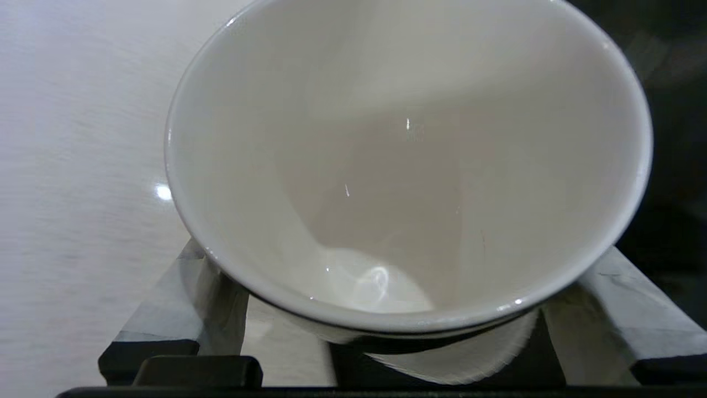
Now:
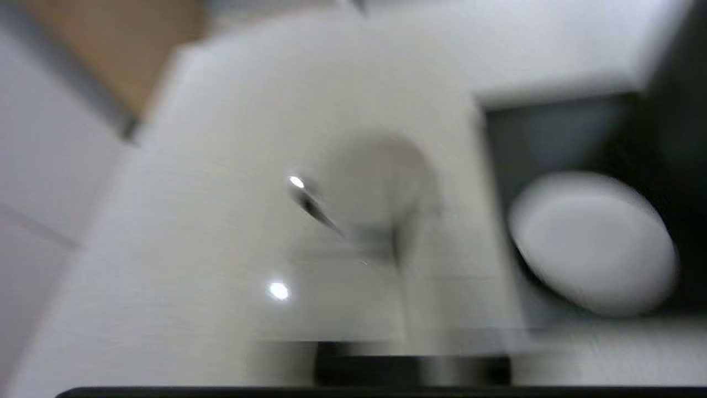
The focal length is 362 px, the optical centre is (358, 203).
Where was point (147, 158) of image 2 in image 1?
out of view
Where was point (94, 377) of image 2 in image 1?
out of view
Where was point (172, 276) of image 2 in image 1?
out of view
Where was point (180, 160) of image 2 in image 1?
out of view
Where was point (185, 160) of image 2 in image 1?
out of view
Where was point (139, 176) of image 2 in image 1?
out of view
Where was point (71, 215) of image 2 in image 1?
out of view
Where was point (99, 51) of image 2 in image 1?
out of view
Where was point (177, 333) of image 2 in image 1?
out of view
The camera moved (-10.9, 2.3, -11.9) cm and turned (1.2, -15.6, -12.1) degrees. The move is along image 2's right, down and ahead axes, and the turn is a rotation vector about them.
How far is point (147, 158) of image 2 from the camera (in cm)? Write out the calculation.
Match in image 1: out of view, so can't triangulate
Depth ≈ 52.7 cm
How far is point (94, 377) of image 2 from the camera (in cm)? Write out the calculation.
Match in image 1: out of view, so can't triangulate
Depth ≈ 35.8 cm
